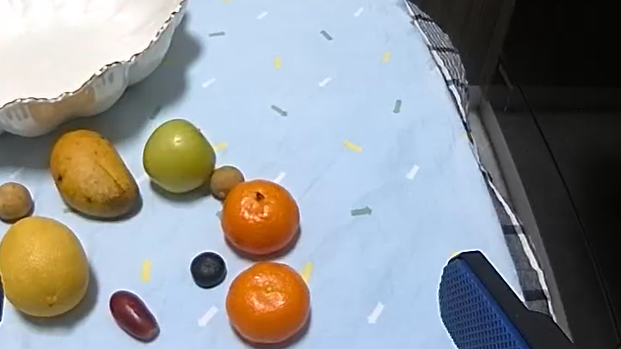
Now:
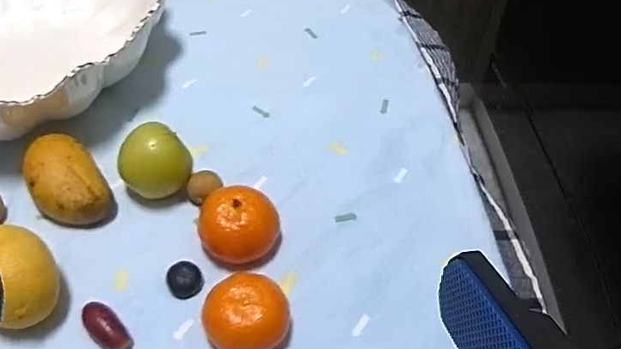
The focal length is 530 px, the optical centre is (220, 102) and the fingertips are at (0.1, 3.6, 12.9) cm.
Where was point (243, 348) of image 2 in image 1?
[266, 333]
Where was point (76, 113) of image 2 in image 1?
[102, 110]
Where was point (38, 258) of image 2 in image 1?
[68, 248]
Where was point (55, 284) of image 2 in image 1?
[84, 274]
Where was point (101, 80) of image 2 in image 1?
[127, 78]
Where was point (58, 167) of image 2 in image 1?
[85, 161]
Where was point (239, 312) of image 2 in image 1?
[263, 299]
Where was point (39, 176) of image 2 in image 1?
[67, 171]
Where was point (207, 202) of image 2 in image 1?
[230, 196]
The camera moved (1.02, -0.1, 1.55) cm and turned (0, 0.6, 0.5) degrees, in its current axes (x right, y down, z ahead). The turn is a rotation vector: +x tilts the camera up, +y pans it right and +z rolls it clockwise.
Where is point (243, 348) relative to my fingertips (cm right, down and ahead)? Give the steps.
In image 1: (266, 333)
Lens distortion: too large to triangulate
Depth ≈ 24.0 cm
Right of the camera ≈ 1.2 cm
Down from the camera ≈ 12.1 cm
Offset = (right, down, depth) - fingertips = (1.2, 12.1, 24.0) - (0.1, 3.6, 12.9) = (1.1, 8.5, 11.1) cm
Is that point where the fingertips would close? no
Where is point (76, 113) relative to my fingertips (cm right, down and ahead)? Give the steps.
In image 1: (102, 110)
Lens distortion: small
With the camera's turn undone = (102, 110) rotated by (0, -0.6, -0.5) degrees = (96, 111)
Shift in x = 96 - 76 = 20 px
Pixels from centre = 96 - 220 = -124 px
Depth = (focal length × move right - pixels from centre × move ahead) / shift = (530 × 1.02 - (-124) × 1.55) / 20 = (540.6 - (-192.2)) / 20 = 732.8 / 20 = 36.6 cm
Right of the camera ≈ -10.2 cm
Down from the camera ≈ 0.7 cm
Offset = (right, down, depth) - fingertips = (-10.2, 0.7, 36.6) - (0.1, 3.6, 12.9) = (-10.3, -2.9, 23.7) cm
Is that point where the fingertips would close? no
